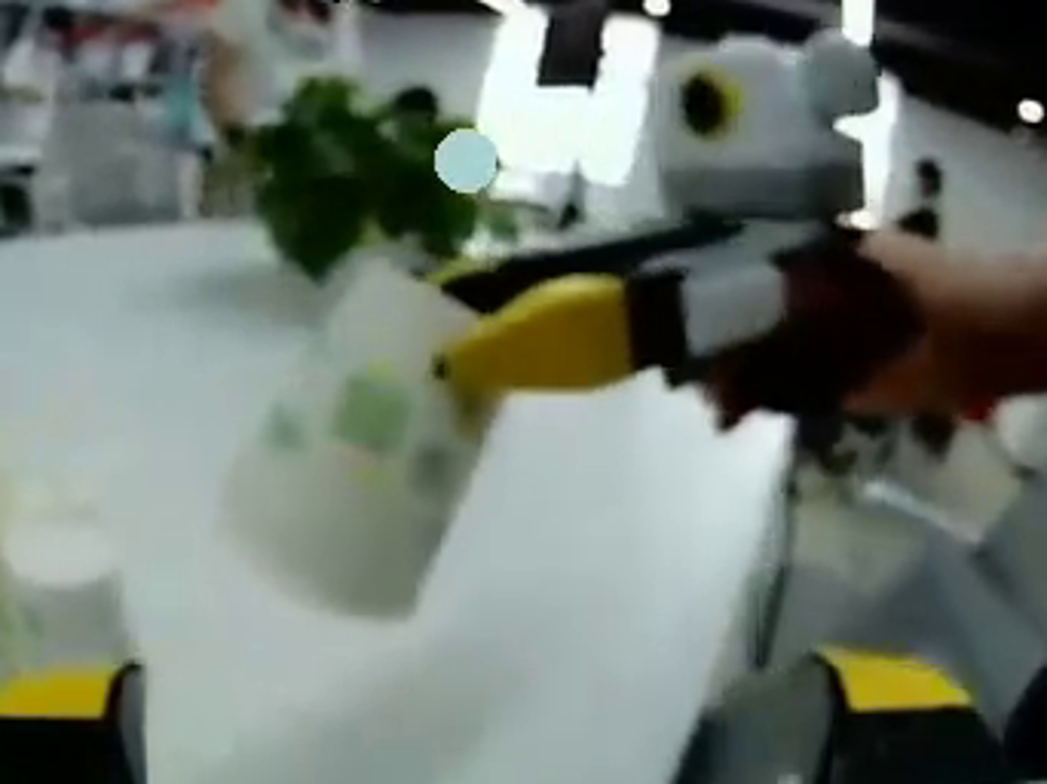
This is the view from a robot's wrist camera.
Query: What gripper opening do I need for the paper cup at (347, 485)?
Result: 5.5 cm
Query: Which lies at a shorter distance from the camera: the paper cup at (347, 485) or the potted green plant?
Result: the paper cup
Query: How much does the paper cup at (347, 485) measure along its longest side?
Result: 8.5 cm
